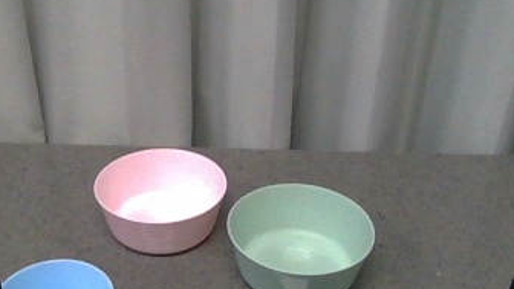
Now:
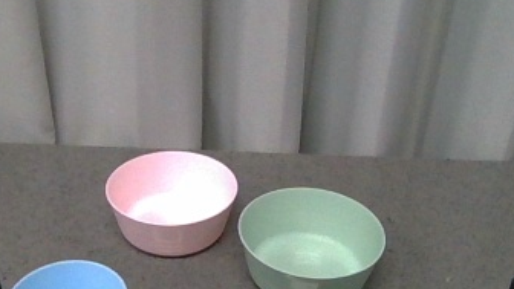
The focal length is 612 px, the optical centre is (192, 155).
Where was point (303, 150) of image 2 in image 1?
[294, 146]
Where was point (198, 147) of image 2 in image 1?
[188, 144]
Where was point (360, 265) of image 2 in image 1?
[350, 260]
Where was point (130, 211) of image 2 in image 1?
[119, 210]
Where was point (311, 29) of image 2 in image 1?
[300, 25]
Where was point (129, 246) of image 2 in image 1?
[118, 245]
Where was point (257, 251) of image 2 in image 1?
[246, 248]
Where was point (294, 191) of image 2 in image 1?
[283, 188]
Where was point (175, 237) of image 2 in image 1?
[164, 235]
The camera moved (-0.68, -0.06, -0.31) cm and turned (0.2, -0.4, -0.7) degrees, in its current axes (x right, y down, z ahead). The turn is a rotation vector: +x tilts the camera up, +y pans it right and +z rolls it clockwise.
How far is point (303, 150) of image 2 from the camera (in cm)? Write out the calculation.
In image 1: (294, 146)
Lens distortion: small
Without the rotation = (294, 146) rotated by (-0.2, 0.4, 0.7) degrees = (298, 149)
Parallax in x = 298 - 303 = -5 px, too small to triangulate
Depth ≈ 73.2 cm
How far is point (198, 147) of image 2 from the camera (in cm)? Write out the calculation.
In image 1: (188, 144)
Lens distortion: small
Without the rotation = (188, 144) rotated by (-0.2, 0.4, 0.7) degrees = (192, 146)
Parallax in x = 192 - 198 = -6 px, too small to triangulate
Depth ≈ 71.6 cm
